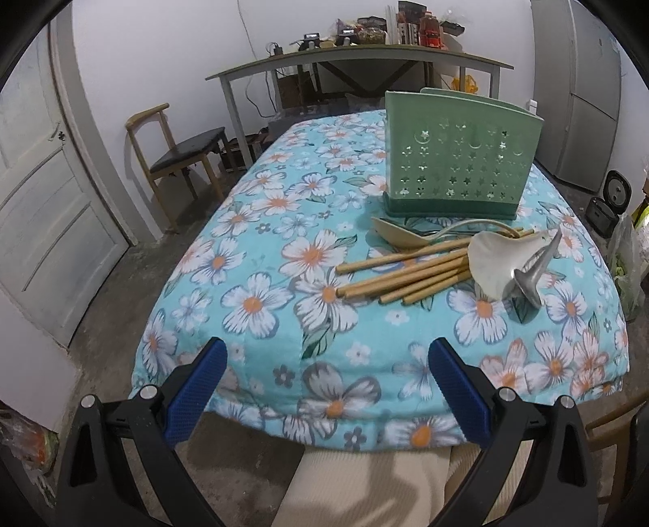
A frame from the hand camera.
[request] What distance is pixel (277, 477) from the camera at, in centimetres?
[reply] 46.9
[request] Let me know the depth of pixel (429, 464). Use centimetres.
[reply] 13.5
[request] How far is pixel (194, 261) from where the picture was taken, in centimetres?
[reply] 26.5
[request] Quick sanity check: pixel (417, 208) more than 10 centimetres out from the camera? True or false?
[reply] true
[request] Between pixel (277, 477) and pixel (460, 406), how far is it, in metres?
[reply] 0.641
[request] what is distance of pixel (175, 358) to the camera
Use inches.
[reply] 8.2
